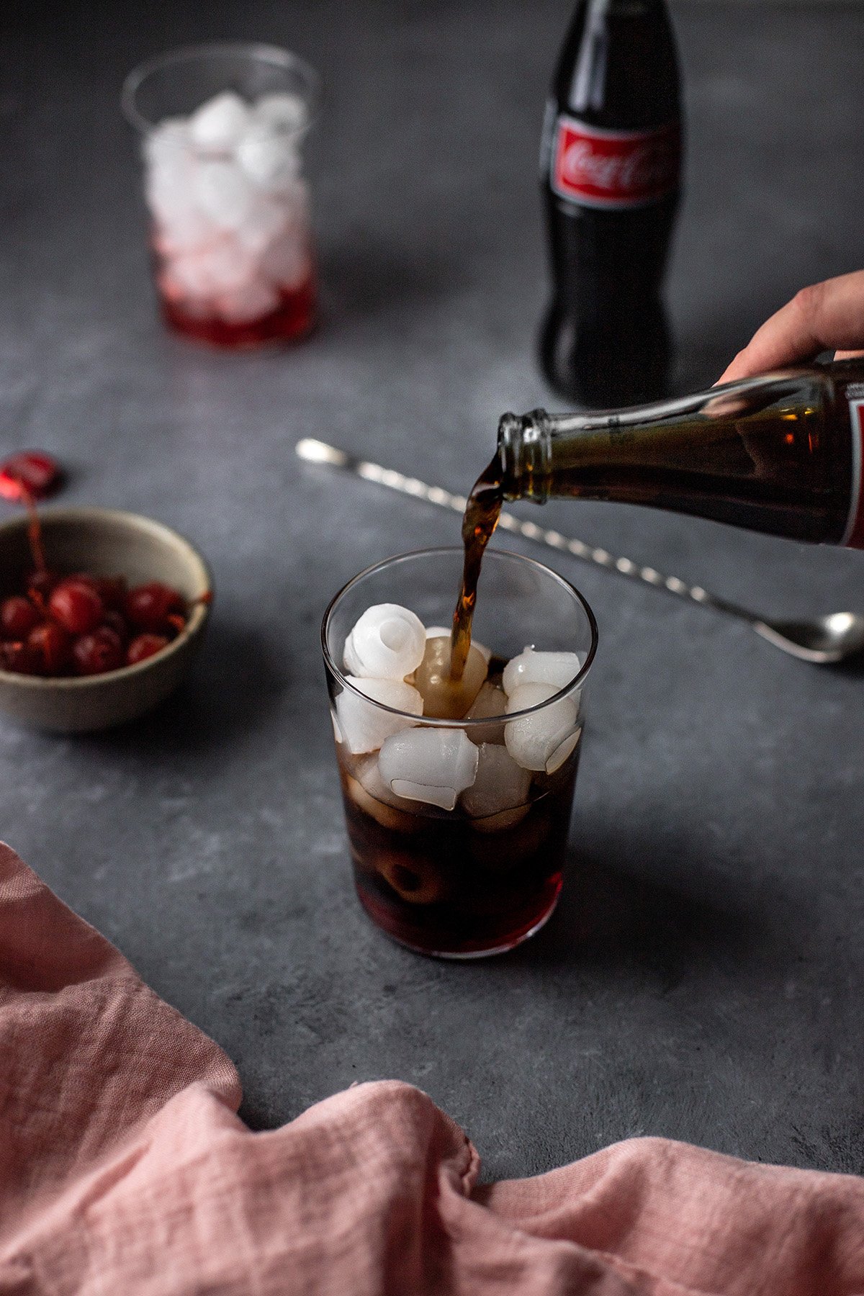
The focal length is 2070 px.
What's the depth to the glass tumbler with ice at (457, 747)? 59.1 cm.
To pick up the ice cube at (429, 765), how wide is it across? 2.8 cm.
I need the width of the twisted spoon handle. 0.6 cm.
